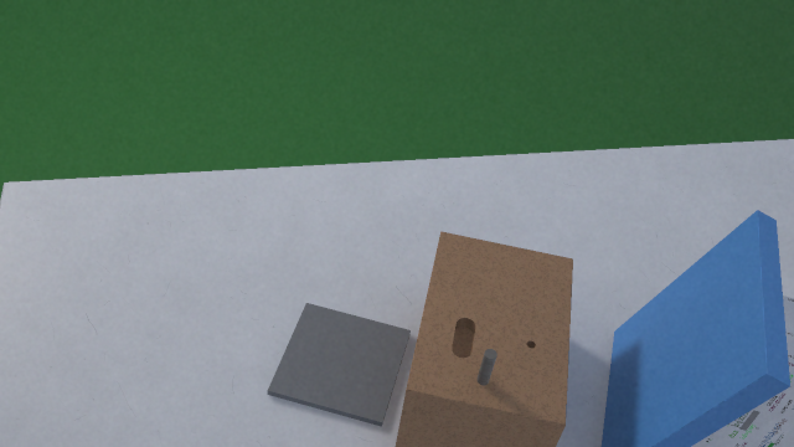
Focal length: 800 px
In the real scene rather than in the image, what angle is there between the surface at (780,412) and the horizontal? ~90 deg
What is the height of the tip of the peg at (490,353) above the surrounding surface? ~26 millimetres
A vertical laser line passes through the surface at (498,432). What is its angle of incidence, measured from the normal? ~90 deg
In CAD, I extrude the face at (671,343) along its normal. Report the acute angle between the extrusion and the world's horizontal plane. ~18 deg
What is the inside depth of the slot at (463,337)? ~9 millimetres
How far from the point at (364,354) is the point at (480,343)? ~103 millimetres
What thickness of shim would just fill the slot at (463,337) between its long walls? ~12 millimetres
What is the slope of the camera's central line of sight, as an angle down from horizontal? ~45 deg
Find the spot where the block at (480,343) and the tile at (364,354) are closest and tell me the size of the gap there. ~7 millimetres
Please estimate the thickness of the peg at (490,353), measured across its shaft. ~7 millimetres
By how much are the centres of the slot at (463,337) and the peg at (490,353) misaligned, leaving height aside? ~32 millimetres
